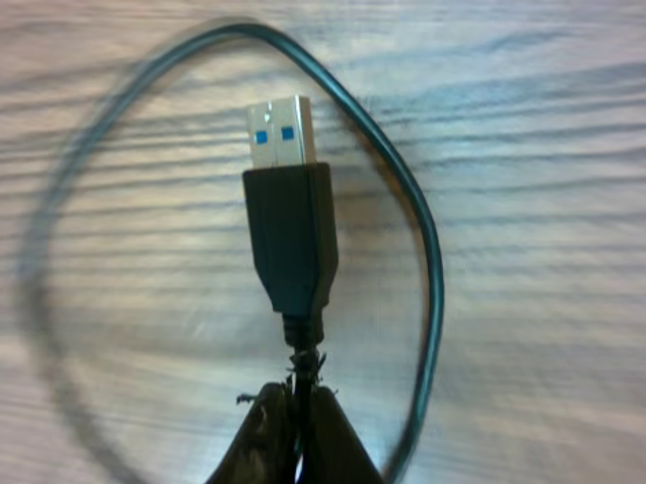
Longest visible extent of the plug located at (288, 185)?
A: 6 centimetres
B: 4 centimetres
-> A
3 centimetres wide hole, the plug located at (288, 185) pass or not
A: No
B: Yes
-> B
